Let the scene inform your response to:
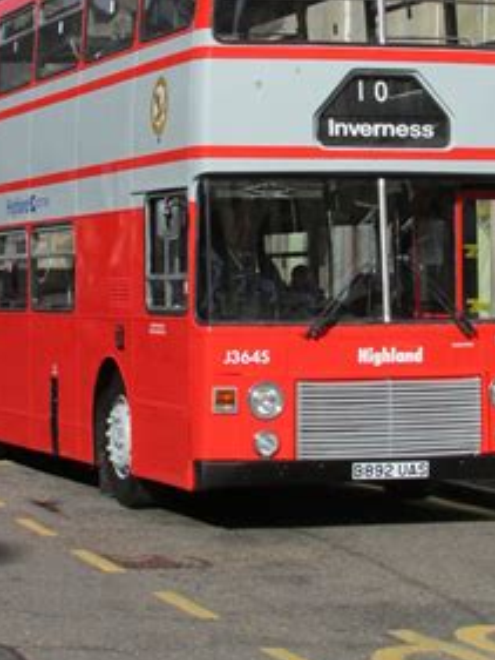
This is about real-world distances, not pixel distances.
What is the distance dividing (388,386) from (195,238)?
168 cm

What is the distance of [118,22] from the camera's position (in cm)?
1540

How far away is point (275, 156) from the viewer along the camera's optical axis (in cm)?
1358

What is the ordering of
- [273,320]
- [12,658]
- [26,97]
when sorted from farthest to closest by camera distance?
[26,97] > [273,320] > [12,658]

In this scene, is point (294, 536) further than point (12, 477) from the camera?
No

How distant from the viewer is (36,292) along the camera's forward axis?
17846mm

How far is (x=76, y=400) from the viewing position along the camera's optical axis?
16.6m

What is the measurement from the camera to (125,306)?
597 inches

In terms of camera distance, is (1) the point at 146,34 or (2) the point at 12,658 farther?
(1) the point at 146,34

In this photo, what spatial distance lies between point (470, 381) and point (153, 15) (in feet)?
11.6

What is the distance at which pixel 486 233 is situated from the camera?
14.2 meters

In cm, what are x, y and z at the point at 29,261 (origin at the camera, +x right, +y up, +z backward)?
(-196, 61, -1806)

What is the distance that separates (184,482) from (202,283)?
1.39m

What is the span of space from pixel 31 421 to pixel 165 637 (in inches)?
339

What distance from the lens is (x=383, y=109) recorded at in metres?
13.9

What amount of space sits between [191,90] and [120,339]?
2.40m

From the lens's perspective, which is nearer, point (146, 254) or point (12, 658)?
point (12, 658)

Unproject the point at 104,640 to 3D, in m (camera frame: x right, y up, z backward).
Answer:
(-0.68, -1.46, -9.54)

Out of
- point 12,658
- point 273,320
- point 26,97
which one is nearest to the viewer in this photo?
point 12,658

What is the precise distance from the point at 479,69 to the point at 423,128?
661 mm

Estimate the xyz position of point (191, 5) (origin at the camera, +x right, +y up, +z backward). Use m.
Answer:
(-0.39, 2.24, -13.81)

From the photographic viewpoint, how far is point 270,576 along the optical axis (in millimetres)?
11985

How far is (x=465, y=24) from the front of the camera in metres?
14.2
